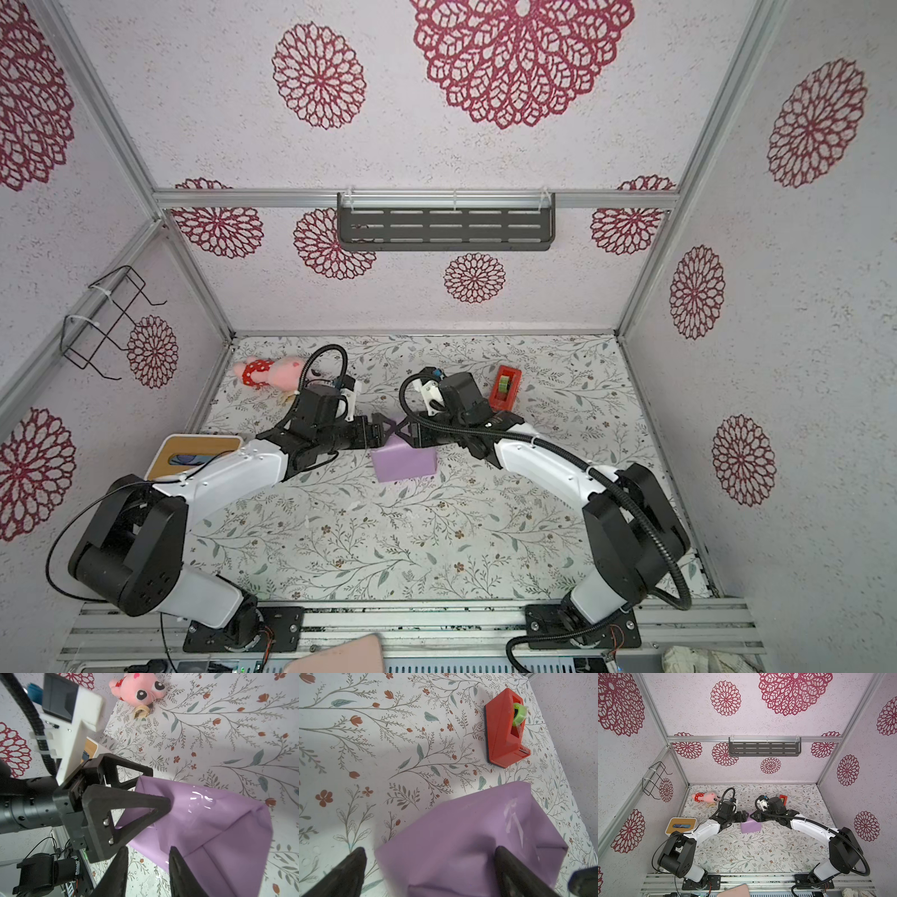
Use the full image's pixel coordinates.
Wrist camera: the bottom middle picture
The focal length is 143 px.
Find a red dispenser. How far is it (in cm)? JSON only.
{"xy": [506, 728], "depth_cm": 29.7}
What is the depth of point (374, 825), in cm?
18.2
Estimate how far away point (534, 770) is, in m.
0.419
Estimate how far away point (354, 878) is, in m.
0.076
